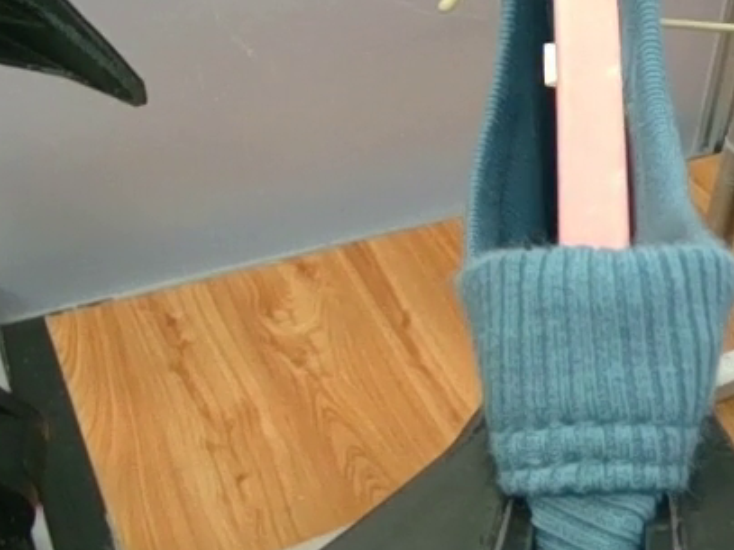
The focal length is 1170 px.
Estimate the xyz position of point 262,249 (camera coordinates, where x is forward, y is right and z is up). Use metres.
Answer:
(1.087, -0.088, 0.023)

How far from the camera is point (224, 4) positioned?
0.937m

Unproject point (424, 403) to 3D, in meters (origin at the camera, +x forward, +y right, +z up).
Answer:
(0.903, 0.048, -0.098)

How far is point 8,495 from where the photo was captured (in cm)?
67.9

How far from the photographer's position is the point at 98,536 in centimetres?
81.7

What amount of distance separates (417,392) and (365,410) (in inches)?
1.70

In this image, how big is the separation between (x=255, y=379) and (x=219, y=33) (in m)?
0.274

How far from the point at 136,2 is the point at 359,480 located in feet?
1.290

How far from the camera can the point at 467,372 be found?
36.61 inches

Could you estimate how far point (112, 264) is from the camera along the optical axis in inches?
41.16

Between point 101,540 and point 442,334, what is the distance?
304 mm

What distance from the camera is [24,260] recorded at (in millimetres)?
1018

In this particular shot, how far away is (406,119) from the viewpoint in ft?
3.481

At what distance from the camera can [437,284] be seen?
1.013 metres

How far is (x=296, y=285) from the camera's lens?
1.009m

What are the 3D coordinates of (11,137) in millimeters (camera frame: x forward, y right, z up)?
(951, -263, 106)
